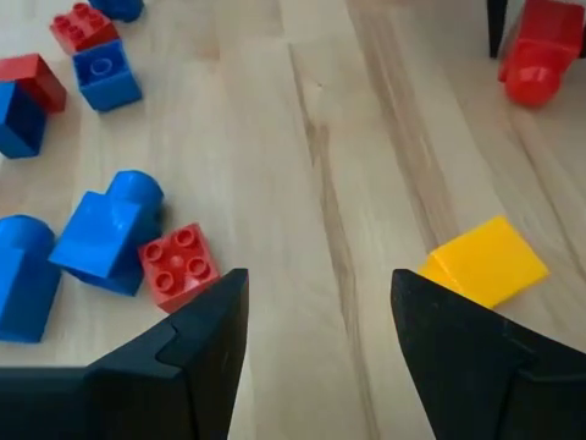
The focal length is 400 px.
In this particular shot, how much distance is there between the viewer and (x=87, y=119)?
25.0 cm

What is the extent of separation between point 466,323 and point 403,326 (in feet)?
0.080

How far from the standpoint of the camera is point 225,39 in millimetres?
278

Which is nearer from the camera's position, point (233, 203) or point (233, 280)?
point (233, 280)

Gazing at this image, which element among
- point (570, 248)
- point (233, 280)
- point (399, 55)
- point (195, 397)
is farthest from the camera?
point (399, 55)

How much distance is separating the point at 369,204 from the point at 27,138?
204 millimetres

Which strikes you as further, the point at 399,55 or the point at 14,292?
the point at 399,55

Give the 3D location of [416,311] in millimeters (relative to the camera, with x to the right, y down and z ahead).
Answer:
(28, 20, 89)

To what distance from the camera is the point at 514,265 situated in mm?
167

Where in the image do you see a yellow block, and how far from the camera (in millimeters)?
(485, 259), 168 millimeters

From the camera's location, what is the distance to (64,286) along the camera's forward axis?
0.200 metres

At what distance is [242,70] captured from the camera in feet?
0.867

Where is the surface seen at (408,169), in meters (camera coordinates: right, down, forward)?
(0.065, -0.029, 0.226)

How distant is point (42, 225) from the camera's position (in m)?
0.196

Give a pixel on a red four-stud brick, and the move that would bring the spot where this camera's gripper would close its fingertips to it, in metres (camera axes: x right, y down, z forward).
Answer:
[178,264], offset (-0.061, 0.001, 0.075)

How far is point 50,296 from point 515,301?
0.230m

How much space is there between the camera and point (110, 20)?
291 mm

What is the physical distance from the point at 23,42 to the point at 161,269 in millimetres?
230

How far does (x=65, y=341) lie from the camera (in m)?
0.188
